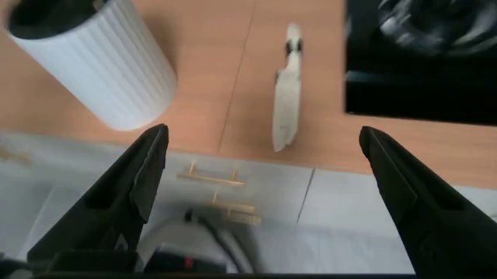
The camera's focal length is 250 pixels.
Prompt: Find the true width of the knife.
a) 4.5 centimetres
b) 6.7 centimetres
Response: a) 4.5 centimetres

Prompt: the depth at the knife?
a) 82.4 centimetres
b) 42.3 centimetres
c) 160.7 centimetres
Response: b) 42.3 centimetres

